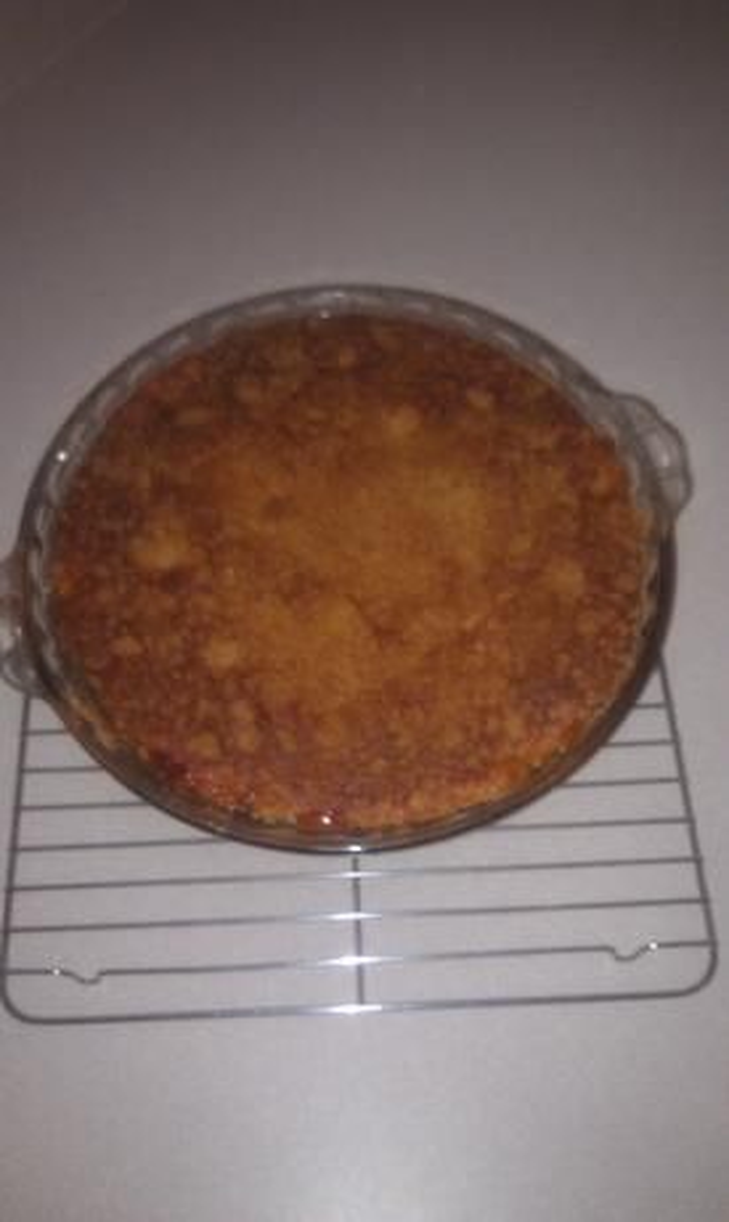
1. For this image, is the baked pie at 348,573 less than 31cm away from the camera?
no
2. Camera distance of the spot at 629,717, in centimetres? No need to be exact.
70cm
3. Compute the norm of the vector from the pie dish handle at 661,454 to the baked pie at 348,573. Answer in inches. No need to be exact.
5in
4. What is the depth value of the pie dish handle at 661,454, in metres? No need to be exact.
0.73m
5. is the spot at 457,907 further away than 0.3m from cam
yes
